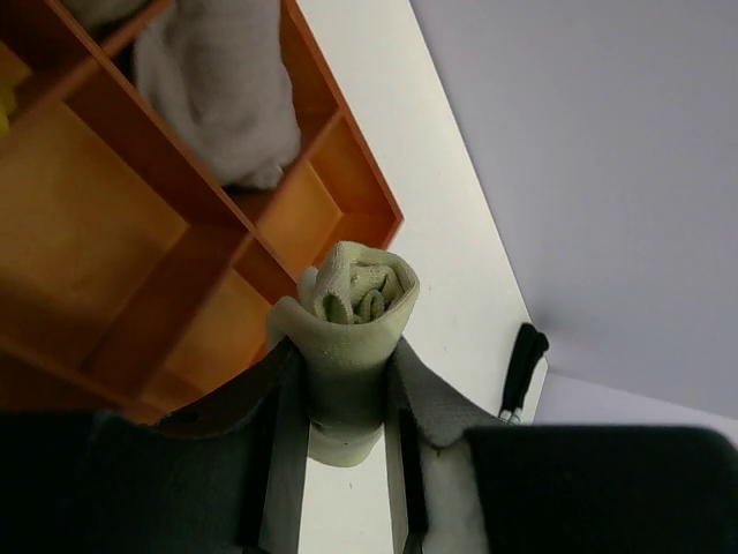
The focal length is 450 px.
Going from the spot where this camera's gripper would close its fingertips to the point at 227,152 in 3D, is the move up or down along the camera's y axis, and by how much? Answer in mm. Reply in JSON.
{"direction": "up", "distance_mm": 72}

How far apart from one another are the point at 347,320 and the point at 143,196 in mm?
135

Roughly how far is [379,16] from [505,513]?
351mm

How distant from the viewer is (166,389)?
0.704 feet

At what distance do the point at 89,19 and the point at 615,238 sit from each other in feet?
1.661

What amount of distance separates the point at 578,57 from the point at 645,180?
142 millimetres

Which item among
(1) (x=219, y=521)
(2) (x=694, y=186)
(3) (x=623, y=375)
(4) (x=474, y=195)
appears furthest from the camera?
(3) (x=623, y=375)

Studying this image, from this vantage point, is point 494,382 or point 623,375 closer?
point 494,382

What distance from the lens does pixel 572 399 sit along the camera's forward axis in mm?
931

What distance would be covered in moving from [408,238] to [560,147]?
0.549 feet

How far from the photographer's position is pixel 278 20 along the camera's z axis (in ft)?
0.594

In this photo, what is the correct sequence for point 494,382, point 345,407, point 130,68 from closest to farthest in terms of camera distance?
1. point 345,407
2. point 130,68
3. point 494,382

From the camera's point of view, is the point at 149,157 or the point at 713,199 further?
the point at 713,199

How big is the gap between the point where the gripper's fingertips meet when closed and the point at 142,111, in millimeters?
102

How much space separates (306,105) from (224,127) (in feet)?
0.199

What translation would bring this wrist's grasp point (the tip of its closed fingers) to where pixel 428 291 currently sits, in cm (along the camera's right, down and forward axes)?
(6.6, -0.7, 29.4)

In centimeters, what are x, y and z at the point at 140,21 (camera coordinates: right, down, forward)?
(-7.5, -8.5, 14.7)

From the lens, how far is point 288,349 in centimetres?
11.7

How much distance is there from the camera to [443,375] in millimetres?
505

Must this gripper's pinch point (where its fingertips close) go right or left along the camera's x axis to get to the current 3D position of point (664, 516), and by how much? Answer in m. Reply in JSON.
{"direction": "right", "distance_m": 0.026}

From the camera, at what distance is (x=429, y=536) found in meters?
0.061

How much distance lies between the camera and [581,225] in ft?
1.639

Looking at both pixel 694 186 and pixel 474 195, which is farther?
pixel 474 195

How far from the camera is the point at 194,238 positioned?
0.210 m

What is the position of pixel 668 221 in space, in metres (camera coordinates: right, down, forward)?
(0.294, -0.058, 0.436)

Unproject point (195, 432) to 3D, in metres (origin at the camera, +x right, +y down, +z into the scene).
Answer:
(-0.023, 0.021, 0.061)

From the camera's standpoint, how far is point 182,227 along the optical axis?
21.6 cm
